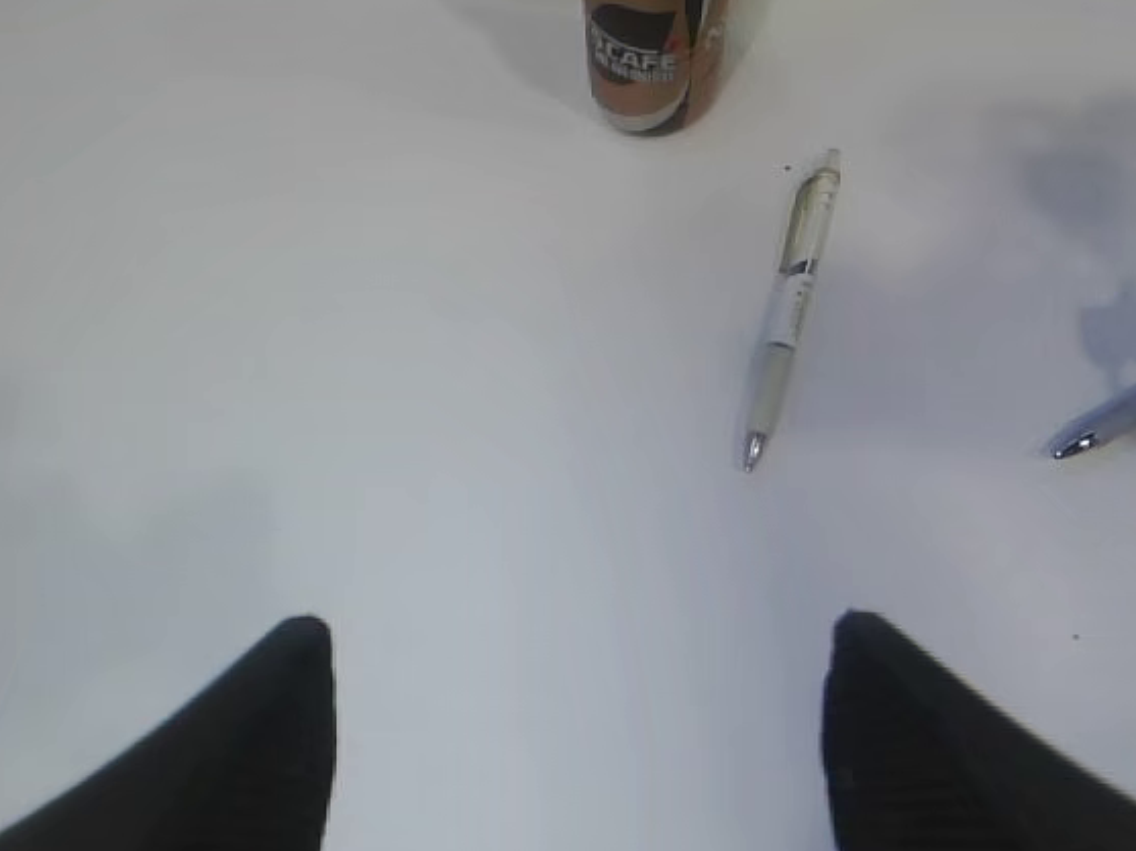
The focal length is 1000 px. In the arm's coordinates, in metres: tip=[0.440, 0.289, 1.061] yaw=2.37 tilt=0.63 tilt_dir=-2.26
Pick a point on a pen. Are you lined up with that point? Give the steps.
Pen: pixel (814, 201)
Spot straight below the gripper: (608, 691)
Gap right in the picture ≈ 0.088 m
Gap up in the picture ≈ 0.203 m
Picture right, in the arm's axes = (cos(yaw), sin(yaw)) = (cos(2.37), sin(2.37)) = (-0.717, 0.697)
Picture up, in the arm's axes = (-sin(yaw), cos(yaw)) = (-0.697, -0.717)
Move = gap right × picture right + gap up × picture up = 0.088 × (-0.717, 0.697) + 0.203 × (-0.697, -0.717) = (-0.205, -0.084) m
Target = tip + move = (0.440, 0.289) + (-0.205, -0.084) = (0.235, 0.205) m
Distance to move = √((-0.205)² + (-0.084)²) = 0.222 m
Lined up (within 0.02 m)? 0.222 ≥ 0.02, so no
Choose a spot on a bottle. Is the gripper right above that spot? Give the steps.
Bottle: pixel (655, 17)
Spot straight below the gripper: (608, 691)
Gap right in the picture ≈ 0.018 m
Gap up in the picture ≈ 0.239 m
Picture right, in the arm's axes = (cos(yaw), sin(yaw)) = (cos(2.37), sin(2.37)) = (-0.717, 0.697)
Picture up, in the arm's axes = (-sin(yaw), cos(yaw)) = (-0.697, -0.717)
Move = gap right × picture right + gap up × picture up = 0.018 × (-0.717, 0.697) + 0.239 × (-0.697, -0.717) = (-0.179, -0.159) m
Target = tip + move = (0.440, 0.289) + (-0.179, -0.159) = (0.261, 0.130) m
Distance to move = √((-0.179)² + (-0.159)²) = 0.239 m
Lined up (within 0.02 m)? 0.239 ≥ 0.02, so no
